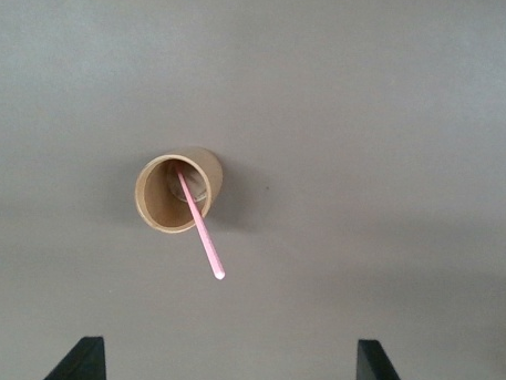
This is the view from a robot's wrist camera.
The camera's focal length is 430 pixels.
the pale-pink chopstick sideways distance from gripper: 1.1 inches to the left
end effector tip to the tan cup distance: 13.5 inches
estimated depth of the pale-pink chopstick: 15.2 inches
